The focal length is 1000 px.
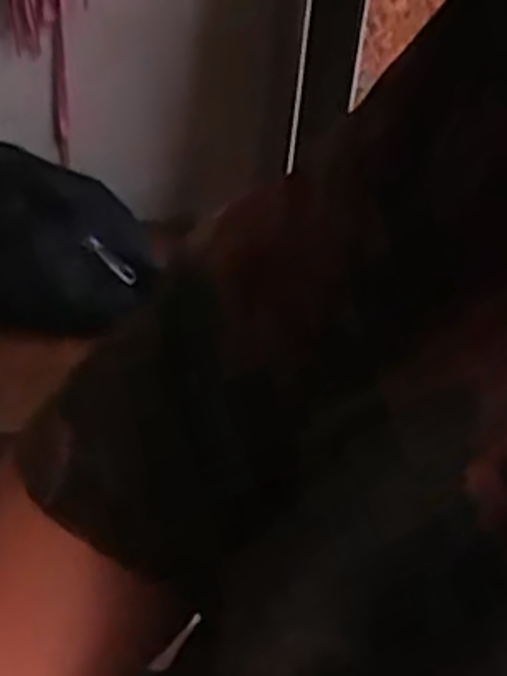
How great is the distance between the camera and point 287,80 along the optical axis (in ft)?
2.348

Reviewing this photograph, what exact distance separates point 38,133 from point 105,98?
8.6 centimetres

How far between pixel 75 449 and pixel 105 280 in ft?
1.034

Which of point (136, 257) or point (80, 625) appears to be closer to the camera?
point (80, 625)

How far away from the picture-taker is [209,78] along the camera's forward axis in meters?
0.698

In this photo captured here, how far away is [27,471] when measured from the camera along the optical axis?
1.107 ft

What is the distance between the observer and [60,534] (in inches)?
12.86

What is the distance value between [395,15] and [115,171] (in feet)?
0.727

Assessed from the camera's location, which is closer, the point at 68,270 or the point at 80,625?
the point at 80,625

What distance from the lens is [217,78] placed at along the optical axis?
0.701 metres

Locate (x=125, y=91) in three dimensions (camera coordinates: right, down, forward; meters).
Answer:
(-0.088, -0.169, 0.679)

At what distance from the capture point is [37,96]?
28.16 inches

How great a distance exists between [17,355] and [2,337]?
0.017 m

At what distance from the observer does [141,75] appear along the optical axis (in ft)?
2.219

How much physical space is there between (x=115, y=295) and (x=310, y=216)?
0.371 m

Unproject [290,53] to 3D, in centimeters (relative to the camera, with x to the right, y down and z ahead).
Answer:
(2.5, -19.8, 70.2)

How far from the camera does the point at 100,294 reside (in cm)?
63.7

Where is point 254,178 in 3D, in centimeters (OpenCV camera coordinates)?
(0.0, -12.1, 75.5)

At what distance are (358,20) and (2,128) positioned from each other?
274mm

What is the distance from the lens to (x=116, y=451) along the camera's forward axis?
0.322 metres
